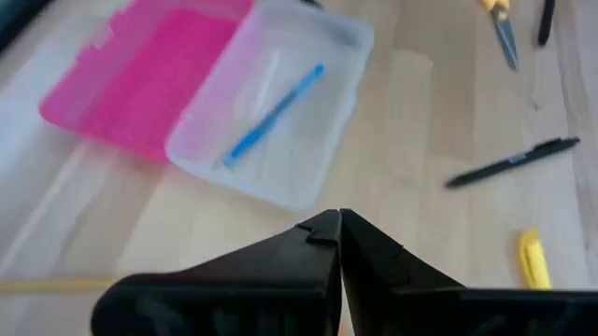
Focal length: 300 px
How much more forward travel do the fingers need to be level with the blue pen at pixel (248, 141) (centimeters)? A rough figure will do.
Approx. 18 cm
